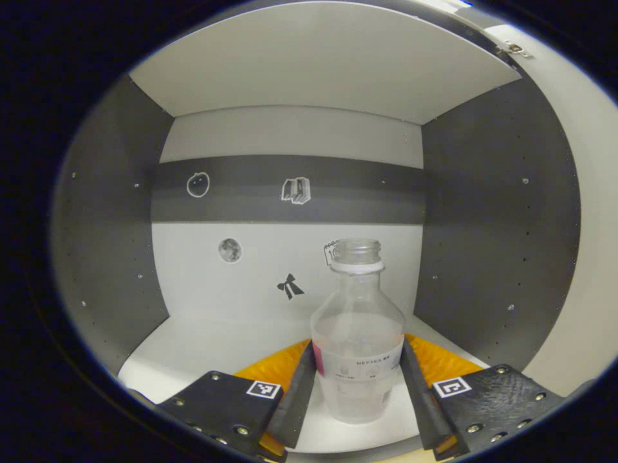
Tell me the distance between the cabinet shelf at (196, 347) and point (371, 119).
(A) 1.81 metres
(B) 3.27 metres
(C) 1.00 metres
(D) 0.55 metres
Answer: D
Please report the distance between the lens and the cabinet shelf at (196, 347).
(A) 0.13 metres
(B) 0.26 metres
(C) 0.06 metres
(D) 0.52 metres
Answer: B
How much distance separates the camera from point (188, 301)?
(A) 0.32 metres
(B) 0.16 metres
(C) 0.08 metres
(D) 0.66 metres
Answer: A
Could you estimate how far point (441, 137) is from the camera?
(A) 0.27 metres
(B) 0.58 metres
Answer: A
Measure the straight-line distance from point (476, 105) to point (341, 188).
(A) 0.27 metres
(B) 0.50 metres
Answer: A
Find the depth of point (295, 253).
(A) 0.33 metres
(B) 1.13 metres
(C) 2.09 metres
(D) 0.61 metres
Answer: A
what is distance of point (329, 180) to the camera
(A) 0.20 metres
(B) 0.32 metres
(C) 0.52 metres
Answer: B
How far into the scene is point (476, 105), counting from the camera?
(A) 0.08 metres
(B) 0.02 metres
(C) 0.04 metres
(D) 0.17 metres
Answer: D
